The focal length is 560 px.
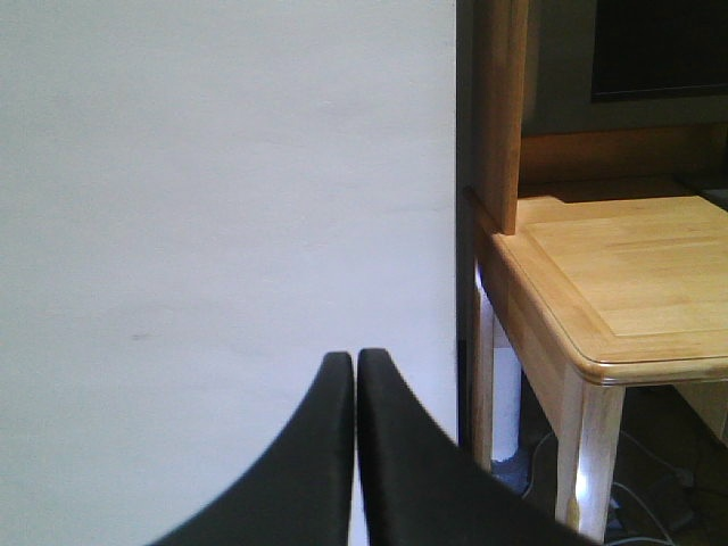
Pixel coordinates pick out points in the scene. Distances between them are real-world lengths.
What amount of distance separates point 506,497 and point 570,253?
0.67 meters

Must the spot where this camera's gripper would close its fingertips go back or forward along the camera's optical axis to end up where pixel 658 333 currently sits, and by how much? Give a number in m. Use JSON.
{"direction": "forward", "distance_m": 0.403}

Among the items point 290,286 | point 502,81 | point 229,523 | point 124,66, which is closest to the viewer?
point 229,523

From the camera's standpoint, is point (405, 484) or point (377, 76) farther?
point (377, 76)

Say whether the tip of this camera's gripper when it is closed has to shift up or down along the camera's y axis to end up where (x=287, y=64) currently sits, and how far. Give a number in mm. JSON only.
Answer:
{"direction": "up", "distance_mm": 253}

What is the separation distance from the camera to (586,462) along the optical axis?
1.786 ft

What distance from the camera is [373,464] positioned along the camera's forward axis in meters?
0.09

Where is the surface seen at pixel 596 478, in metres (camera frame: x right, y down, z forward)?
(0.236, 0.222, 0.552)

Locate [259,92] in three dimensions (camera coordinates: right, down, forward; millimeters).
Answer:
(-114, -192, 697)

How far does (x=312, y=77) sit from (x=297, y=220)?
186 millimetres

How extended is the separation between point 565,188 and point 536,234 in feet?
0.71

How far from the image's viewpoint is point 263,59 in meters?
0.68

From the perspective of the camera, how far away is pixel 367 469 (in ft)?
0.32

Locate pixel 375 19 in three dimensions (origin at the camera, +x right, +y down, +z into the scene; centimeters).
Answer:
(2.7, -26.9, 66.7)

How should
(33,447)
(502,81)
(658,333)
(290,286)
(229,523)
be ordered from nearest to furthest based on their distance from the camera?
1. (229,523)
2. (658,333)
3. (502,81)
4. (290,286)
5. (33,447)

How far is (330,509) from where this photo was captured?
0.07 m

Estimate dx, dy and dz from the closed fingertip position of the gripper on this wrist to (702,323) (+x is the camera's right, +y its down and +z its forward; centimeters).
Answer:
(32.6, 4.0, 41.2)

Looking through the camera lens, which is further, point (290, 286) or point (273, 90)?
point (290, 286)

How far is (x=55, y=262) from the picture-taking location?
0.78 metres

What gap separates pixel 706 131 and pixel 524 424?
68.0 centimetres

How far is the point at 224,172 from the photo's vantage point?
73.5 cm

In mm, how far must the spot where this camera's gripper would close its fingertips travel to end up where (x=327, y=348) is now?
729

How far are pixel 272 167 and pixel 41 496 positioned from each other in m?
0.69

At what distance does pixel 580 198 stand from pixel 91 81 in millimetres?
703

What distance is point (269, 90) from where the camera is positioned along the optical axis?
2.283 ft

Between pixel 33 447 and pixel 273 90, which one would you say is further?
pixel 33 447

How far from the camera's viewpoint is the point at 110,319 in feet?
2.67
